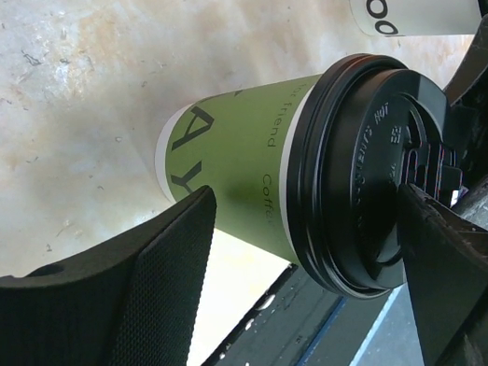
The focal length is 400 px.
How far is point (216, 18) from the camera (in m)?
0.223
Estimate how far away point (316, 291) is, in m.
0.301
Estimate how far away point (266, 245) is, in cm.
14.2
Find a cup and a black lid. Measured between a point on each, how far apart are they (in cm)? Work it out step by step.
Cup: pixel (302, 147), depth: about 12.4 cm
Black lid: pixel (371, 120), depth: about 12.7 cm
Offset in the image plane: about 2.3 cm
Depth offset = 12.7 - 12.4 = 0.3 cm
Distance = sqrt(offset in the image plane^2 + depth offset^2) = sqrt(2.3^2 + 0.3^2) = 2.3 cm
